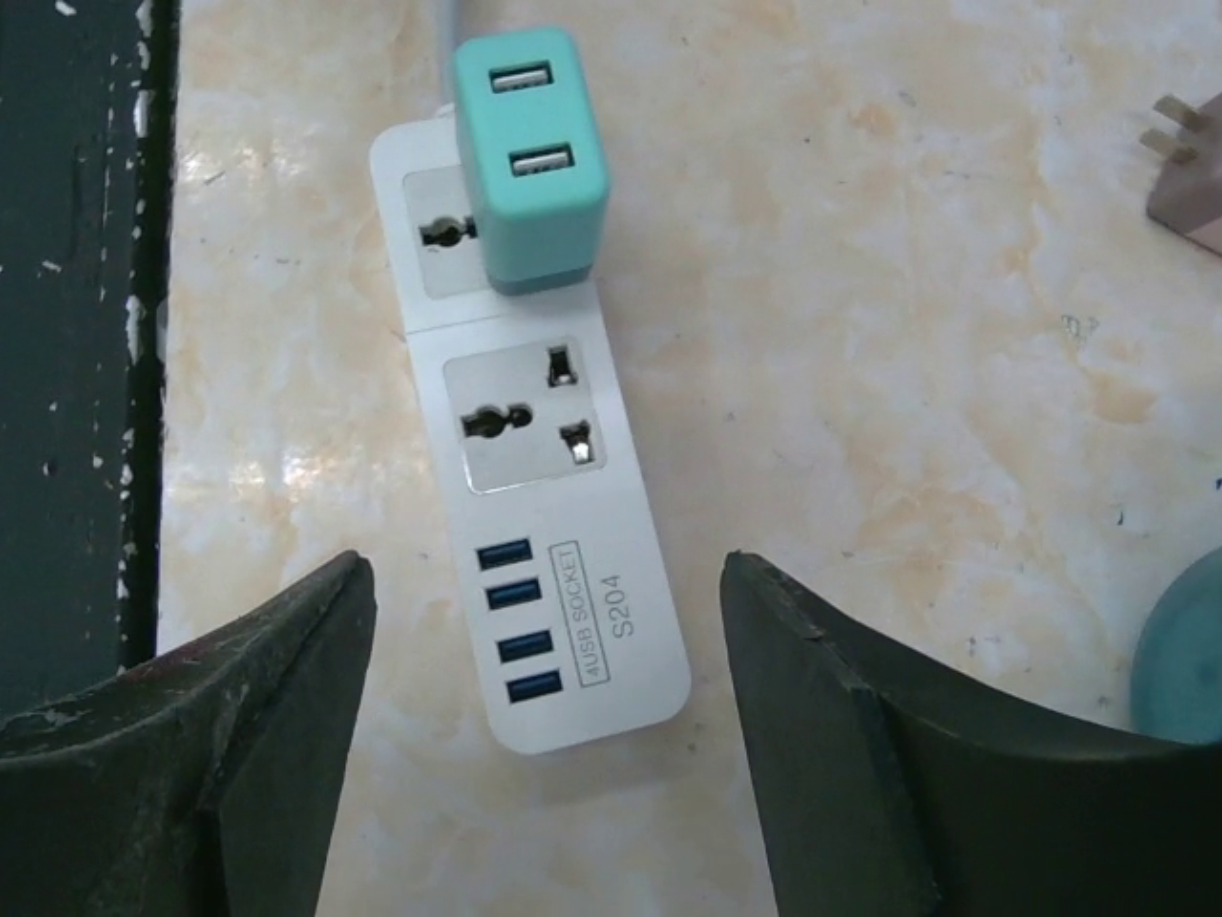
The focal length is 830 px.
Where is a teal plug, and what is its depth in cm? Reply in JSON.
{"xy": [524, 115], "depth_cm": 16.2}
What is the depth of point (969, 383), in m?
0.243
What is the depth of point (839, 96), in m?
0.254
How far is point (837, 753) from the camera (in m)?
0.092
